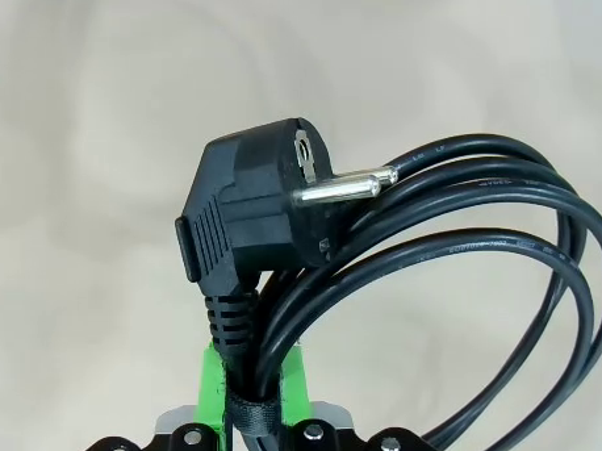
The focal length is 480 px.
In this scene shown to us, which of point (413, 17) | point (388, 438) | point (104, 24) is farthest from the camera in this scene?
point (413, 17)

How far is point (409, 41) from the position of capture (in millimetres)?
277

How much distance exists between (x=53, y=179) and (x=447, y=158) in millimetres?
230

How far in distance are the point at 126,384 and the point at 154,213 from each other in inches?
4.79

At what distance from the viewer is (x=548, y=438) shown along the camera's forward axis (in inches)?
14.68

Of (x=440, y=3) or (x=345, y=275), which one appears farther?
(x=440, y=3)

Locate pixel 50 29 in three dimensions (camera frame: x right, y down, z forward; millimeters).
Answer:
(-146, -121, 242)

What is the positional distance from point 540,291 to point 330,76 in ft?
0.726

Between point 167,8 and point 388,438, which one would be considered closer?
point 388,438

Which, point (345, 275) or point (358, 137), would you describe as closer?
point (345, 275)

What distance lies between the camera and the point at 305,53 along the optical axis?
27.0 centimetres

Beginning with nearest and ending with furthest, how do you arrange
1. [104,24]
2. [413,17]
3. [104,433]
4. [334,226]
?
[334,226]
[104,24]
[413,17]
[104,433]

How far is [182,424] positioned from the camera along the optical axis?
0.109 metres

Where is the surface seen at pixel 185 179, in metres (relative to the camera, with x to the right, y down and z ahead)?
(-0.067, -0.028, 0.275)

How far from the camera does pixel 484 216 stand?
0.311 meters

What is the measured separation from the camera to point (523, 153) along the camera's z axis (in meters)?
0.139

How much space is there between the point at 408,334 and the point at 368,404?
0.198ft

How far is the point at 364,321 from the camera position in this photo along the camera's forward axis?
0.313m

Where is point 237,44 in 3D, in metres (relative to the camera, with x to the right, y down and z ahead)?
(-0.035, -0.106, 0.263)

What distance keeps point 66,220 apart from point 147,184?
0.057 meters

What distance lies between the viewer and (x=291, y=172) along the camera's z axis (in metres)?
0.117

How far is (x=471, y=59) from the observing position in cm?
28.5

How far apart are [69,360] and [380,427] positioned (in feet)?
0.763
